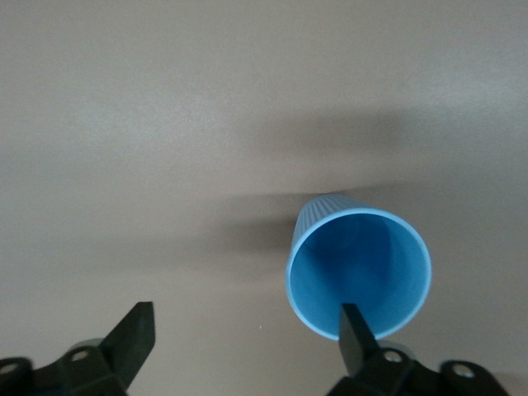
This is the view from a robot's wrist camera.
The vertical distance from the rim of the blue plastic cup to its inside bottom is 11 centimeters.
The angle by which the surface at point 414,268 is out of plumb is 3 degrees.
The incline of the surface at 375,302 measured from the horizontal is 89 degrees.
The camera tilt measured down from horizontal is 78 degrees.
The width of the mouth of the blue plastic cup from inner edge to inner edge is 7 centimeters.
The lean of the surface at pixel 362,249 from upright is 11 degrees.
